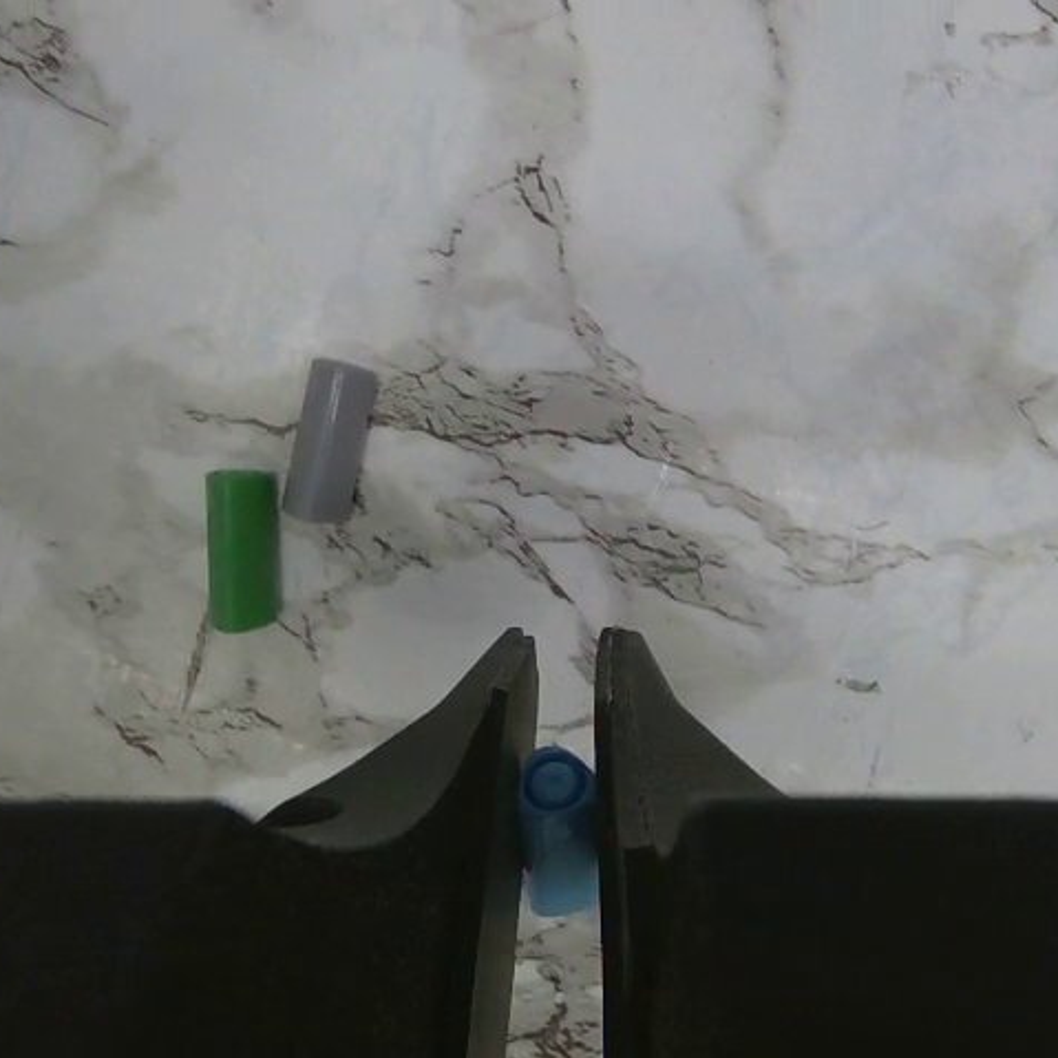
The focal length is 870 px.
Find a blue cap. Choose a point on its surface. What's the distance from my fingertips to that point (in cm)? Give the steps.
Where the fingertips would meet: at (569, 649), depth ≈ 14.9 cm
Blue cap: at (555, 824), depth ≈ 11.4 cm
Ahead = object depth - fingertip depth = 11.4 - 14.9 = -3.5 cm
Right of the fingertips ≈ 0.0 cm
Down from the fingertips ≈ 1.9 cm
Distance = √(ahead² + right² + down²) = √((-3.5)² + 0.0² + 1.9²) = 4.0 cm
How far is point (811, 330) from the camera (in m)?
0.183
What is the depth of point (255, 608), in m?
0.167
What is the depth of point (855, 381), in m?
0.186
